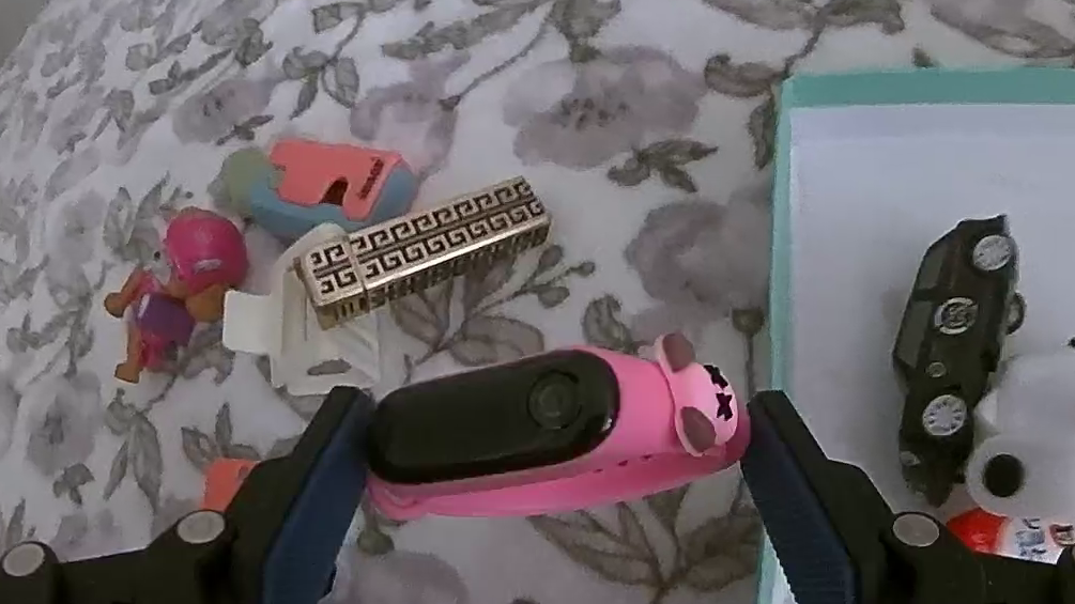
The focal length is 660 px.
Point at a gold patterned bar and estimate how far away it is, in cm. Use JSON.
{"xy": [411, 252], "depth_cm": 19.7}
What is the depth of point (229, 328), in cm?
20.6
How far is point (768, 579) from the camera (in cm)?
12.6
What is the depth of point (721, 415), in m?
0.10
